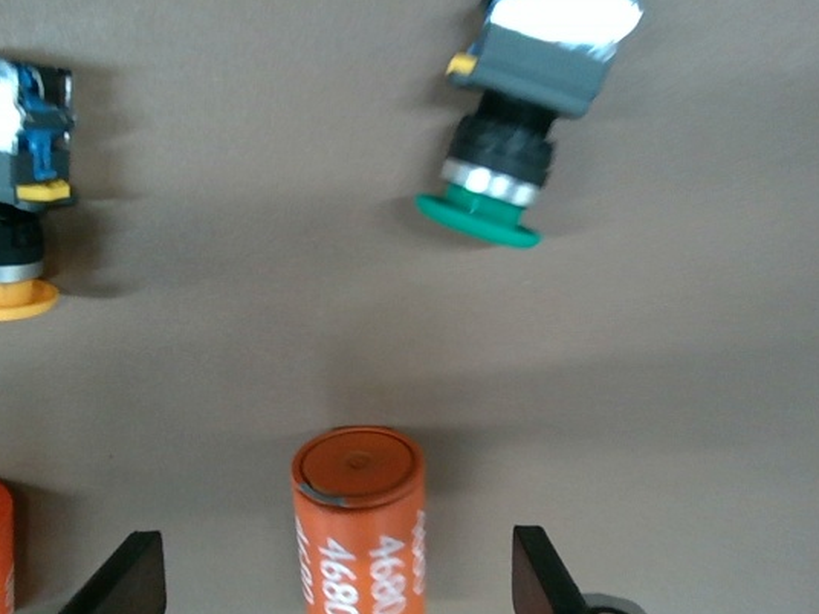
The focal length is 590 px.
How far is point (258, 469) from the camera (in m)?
0.232
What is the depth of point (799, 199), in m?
0.183
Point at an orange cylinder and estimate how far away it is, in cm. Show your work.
Position in the image: (359, 475)
Opposite edges: (298, 552), (424, 552)
Apparent size = 424 - 298 = 126 px
Real size ≈ 4.3 cm
Distance = focal length · real size / apparent size = 590 · 4.3 / 126 = 20.1 cm
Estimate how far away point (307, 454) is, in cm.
20.8
